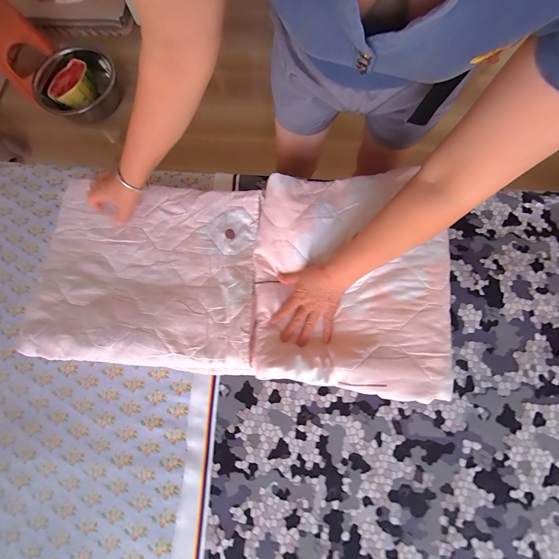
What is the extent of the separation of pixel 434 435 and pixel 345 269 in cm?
35.2

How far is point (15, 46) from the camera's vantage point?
1382 mm

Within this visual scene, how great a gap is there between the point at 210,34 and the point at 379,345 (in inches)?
16.94

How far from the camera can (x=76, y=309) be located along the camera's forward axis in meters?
0.427

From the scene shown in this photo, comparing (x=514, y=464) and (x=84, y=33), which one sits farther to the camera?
(x=84, y=33)

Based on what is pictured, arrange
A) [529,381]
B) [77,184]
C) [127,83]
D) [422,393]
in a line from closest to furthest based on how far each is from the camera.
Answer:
[422,393] < [529,381] < [77,184] < [127,83]

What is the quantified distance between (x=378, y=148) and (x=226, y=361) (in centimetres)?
64.2

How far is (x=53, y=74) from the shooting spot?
1.286 meters

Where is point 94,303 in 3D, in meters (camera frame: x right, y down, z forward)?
(-0.333, 0.044, 0.435)

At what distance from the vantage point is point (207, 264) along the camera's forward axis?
1.504 feet

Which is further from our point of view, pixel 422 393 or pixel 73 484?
pixel 73 484

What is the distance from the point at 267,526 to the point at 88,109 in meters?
1.798

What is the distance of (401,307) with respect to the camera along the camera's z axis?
0.366 meters

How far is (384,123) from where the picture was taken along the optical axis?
1.672 feet

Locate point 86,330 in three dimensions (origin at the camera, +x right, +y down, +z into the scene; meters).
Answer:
(-0.328, 0.088, 0.412)

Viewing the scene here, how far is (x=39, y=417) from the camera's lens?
1.477ft

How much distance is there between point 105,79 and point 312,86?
1.452 meters

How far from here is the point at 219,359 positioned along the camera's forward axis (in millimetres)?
403

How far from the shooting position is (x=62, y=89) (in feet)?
4.029

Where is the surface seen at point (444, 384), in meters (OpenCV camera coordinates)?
(0.243, 0.154, 0.354)

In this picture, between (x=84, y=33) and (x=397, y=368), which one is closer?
(x=397, y=368)

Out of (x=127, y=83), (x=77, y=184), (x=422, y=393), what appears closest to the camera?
(x=422, y=393)

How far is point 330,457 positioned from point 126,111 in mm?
1745
